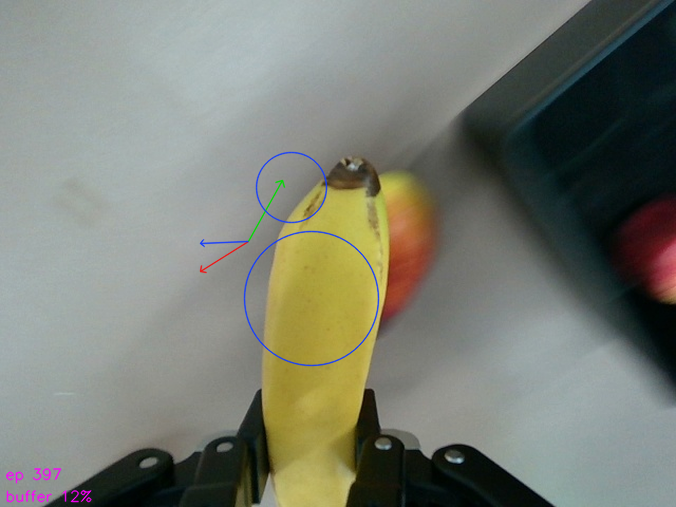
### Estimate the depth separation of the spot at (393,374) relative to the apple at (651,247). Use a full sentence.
Along the optical axis, the spot at (393,374) is offset behind the apple at (651,247) by 7.4 cm.

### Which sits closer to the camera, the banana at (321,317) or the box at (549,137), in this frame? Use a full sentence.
Measured from the camera, the closer of the banana at (321,317) and the box at (549,137) is the banana.

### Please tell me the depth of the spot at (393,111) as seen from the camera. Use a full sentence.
In this image, the depth of the spot at (393,111) is roughly 27.6 cm.

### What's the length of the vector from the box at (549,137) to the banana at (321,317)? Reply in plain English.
Straight-line distance, the box at (549,137) to the banana at (321,317): 25.0 cm.

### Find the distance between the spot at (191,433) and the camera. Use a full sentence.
The depth at the spot at (191,433) is 35.8 cm.

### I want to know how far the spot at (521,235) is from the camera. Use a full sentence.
Seen from the camera, the spot at (521,235) lies at a depth of 32.3 cm.

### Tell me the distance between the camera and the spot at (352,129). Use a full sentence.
The spot at (352,129) is at a depth of 27.8 cm.

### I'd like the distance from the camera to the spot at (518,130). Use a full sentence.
The depth of the spot at (518,130) is 28.5 cm.

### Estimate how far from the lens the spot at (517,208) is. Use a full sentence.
The depth at the spot at (517,208) is 31.4 cm.

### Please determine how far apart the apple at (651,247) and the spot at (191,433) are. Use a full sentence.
In the real scene, the apple at (651,247) and the spot at (191,433) are separated by 39.3 cm, point to point.

